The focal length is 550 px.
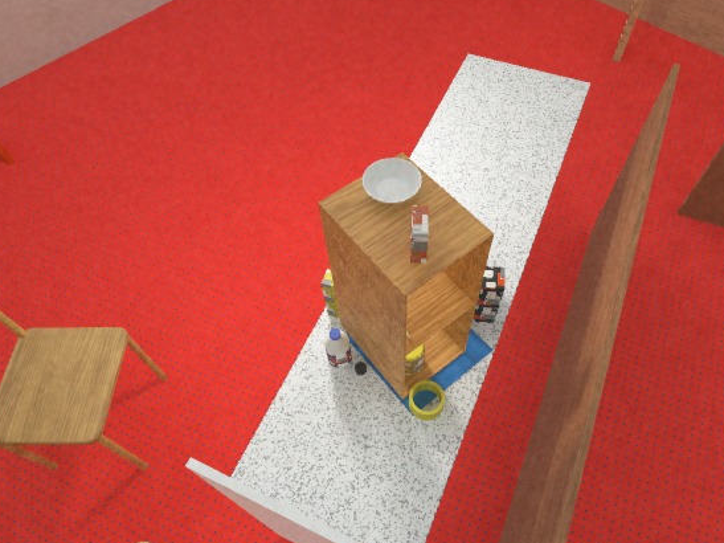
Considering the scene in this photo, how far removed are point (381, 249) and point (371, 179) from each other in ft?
0.560

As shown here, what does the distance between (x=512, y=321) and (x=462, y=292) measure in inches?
51.36

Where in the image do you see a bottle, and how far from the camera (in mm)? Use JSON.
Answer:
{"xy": [338, 348], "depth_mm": 1445}

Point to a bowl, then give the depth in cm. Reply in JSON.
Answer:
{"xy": [392, 180], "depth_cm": 116.2}

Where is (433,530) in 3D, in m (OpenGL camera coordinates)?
(0.273, -0.985, -2.088)

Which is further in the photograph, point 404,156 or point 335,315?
point 335,315

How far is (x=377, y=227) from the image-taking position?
1.103m

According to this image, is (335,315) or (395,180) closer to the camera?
(395,180)

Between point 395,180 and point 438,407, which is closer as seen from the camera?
point 395,180

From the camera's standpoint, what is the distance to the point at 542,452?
178.4 cm

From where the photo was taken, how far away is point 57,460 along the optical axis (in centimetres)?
231.6

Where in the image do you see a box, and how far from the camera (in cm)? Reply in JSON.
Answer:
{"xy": [418, 235], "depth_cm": 98.4}

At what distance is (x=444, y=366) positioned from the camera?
5.013 feet

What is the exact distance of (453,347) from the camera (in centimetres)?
155.6

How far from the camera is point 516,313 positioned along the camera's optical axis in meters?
2.561

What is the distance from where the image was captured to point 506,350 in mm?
2464

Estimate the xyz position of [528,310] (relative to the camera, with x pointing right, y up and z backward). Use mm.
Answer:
(787, -184, -2564)

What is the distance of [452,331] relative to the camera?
1.537 metres

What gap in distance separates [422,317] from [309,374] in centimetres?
42.2

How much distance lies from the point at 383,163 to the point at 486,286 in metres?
0.478
